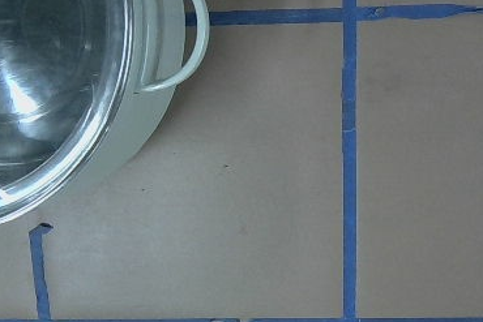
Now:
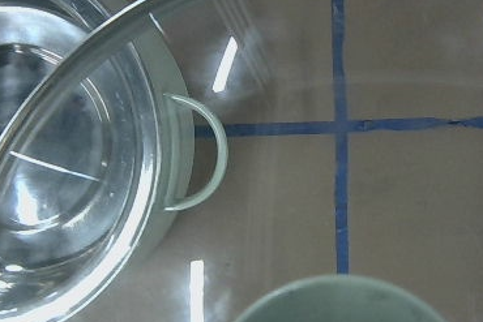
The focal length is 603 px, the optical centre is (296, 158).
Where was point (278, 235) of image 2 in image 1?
[280, 135]
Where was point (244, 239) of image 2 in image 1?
[243, 138]
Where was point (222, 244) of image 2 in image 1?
[220, 144]
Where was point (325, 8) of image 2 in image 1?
out of view
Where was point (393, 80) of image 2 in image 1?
out of view
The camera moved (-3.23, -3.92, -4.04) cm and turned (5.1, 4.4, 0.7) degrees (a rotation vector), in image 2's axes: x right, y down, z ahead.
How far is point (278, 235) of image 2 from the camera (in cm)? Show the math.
In image 1: (280, 135)
Lens distortion: small
Corrected for the turn = (280, 135) rotated by (-5.1, -4.4, -0.7) degrees = (233, 189)
Disparity in y = 189 - 235 = -46 px
Pixels from centre = 189 - 158 = 31 px
Depth = (focal length * move down - pixels from centre * move ahead) / disparity = (603 * (-3.92) - 31 * (-4.04)) / (-46) = (-2363.76 - (-125.24)) / (-46) = -2238.52 / (-46) = 48.7 cm
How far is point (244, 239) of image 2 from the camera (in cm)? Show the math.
In image 1: (243, 138)
Lens distortion: small
Corrected for the turn = (243, 138) rotated by (-5.1, -4.4, -0.7) degrees = (196, 193)
Disparity in x = 196 - 244 = -48 px
Pixels from centre = 196 - 296 = -100 px
Depth = (focal length * move right - pixels from centre * move ahead) / disparity = (603 * (-3.23) - (-100) * (-4.04)) / (-48) = (-1947.69 - 404) / (-48) = -2351.69 / (-48) = 49.0 cm
